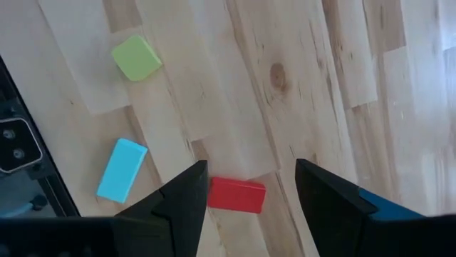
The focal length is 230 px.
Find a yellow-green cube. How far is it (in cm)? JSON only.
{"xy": [137, 58], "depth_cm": 20.1}
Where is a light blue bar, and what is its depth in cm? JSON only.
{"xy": [122, 170], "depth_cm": 23.4}
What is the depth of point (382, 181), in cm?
28.6
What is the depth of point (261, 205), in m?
0.258
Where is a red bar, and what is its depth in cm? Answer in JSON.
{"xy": [236, 195], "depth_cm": 25.3}
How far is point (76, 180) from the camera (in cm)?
23.8
